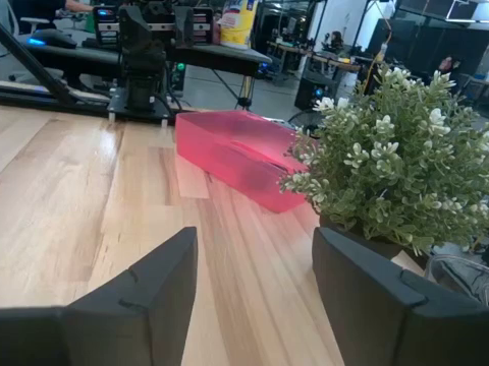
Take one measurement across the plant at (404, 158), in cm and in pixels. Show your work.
Actual size: about 12.9 cm
Opposite edges: (386, 238), (421, 84)
Size in pixels = sqrt((421 - 386)^2 + (238 - 84)^2) = 158 px
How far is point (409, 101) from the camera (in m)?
0.26
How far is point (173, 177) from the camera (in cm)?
50.7
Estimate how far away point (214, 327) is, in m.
0.28
